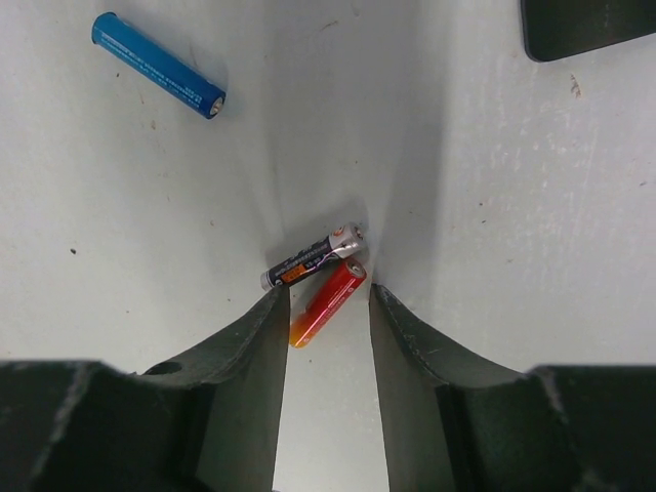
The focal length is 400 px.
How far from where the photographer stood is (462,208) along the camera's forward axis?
130mm

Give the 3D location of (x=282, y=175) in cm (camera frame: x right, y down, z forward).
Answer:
(-1.7, -2.5, 13.8)

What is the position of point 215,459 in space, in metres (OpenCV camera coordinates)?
(-0.019, 0.034, 0.063)

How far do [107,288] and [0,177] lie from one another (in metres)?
0.062

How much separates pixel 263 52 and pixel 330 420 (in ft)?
0.516

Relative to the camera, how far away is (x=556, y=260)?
131mm

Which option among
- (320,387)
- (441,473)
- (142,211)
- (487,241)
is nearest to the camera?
(441,473)

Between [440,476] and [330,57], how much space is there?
0.359 ft

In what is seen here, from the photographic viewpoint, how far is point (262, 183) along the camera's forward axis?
0.141 m

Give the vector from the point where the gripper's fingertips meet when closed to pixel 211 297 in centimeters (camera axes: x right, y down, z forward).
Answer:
(-5.0, 0.4, 2.1)

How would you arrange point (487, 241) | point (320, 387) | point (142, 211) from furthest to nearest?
1. point (320, 387)
2. point (142, 211)
3. point (487, 241)

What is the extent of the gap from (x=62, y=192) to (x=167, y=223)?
0.048 metres

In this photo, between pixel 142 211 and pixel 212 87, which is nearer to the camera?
pixel 212 87

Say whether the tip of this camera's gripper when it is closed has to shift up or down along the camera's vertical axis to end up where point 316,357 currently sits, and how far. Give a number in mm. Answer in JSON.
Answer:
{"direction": "down", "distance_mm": 30}

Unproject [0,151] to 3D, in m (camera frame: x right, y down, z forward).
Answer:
(-0.134, -0.039, 0.160)

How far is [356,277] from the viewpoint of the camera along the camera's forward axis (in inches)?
5.58

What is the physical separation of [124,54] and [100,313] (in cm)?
12.3

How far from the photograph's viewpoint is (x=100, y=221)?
6.51 inches

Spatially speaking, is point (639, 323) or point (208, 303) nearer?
point (639, 323)

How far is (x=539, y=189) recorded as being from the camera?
0.400ft

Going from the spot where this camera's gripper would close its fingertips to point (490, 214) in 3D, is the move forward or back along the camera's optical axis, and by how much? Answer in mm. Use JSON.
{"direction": "back", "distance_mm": 21}

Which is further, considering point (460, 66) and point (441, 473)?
point (460, 66)

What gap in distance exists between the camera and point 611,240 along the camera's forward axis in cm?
12.4

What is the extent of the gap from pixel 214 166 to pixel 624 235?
136mm

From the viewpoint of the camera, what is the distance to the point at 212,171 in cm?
14.4

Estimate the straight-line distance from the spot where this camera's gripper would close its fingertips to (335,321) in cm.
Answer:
1.7

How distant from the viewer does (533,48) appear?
0.337 feet
